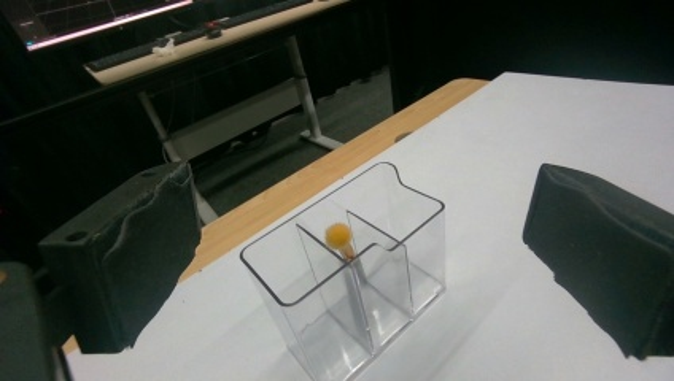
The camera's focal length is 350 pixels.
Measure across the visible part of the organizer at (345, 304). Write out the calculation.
Actual size ≈ 11.4 cm
Edges: (317, 202), (401, 331)
Size in pixels = √((401 − 317)² + (331 − 202)²) = 154 px
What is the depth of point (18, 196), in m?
1.079
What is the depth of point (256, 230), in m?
0.427
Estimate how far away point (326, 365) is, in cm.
21.5
